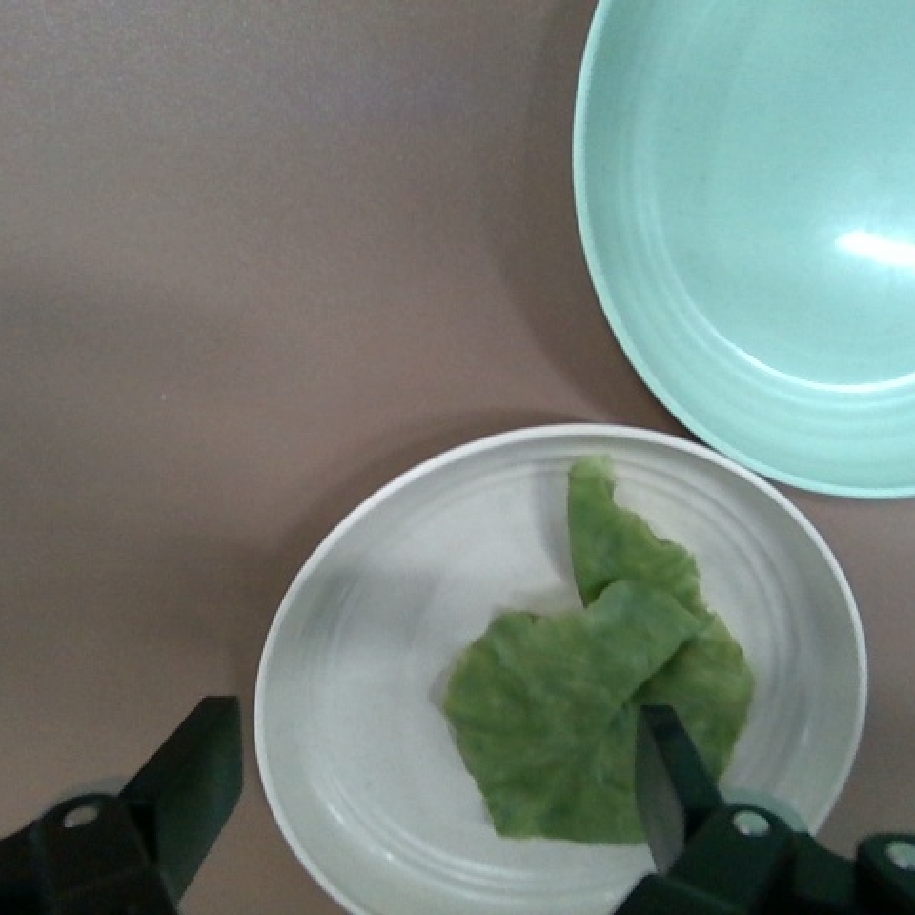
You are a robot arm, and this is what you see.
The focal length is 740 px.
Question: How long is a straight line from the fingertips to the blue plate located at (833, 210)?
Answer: Roughly 187 millimetres.

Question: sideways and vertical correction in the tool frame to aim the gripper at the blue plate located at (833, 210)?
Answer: Right by 113 millimetres; up by 133 millimetres.

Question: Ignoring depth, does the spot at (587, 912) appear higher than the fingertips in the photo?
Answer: No.

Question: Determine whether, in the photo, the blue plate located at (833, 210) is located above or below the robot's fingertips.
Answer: Above.

